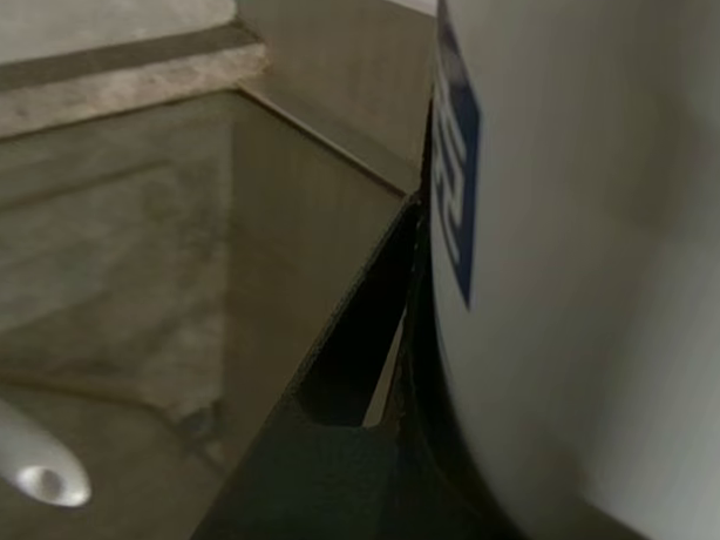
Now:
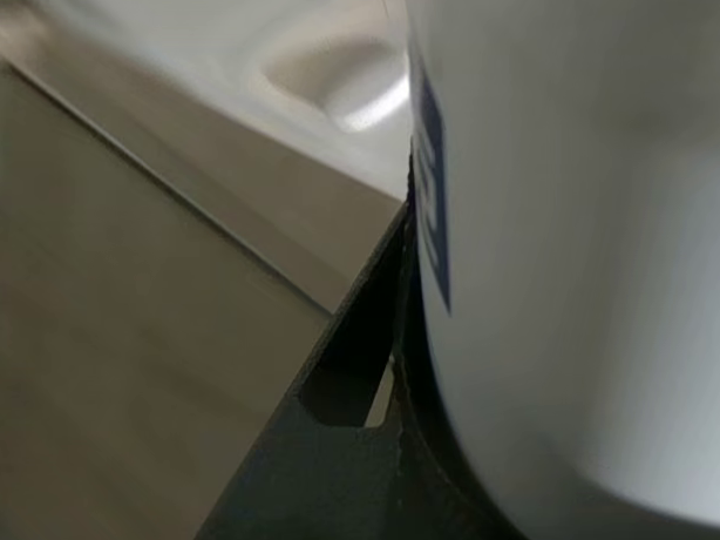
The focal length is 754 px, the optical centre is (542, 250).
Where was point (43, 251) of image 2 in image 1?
[279, 260]
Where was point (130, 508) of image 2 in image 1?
hidden
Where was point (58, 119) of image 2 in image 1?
[282, 133]
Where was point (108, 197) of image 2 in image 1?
[331, 201]
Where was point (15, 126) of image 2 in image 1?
[248, 145]
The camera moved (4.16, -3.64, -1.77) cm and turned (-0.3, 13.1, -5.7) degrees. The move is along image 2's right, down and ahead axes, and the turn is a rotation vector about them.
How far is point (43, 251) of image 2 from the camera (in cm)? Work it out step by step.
Match in image 1: (279, 260)
Lens distortion: small
With the camera's turn undone = (279, 260) rotated by (0.3, -13.1, 5.7) degrees = (66, 218)
Shift in y = 218 - 251 = -33 px
Pixels from centre = 218 - 250 = -32 px
Depth = (focal length * move down - pixels from centre * move ahead) / shift = (754 * (-3.64) - (-32) * (-1.77)) / (-33) = (-2744.56 - 56.64) / (-33) = -2801.2 / (-33) = 84.9 cm
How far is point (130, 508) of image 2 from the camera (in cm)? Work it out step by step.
Match in image 1: hidden, so can't triangulate
Depth ~ 102.0 cm
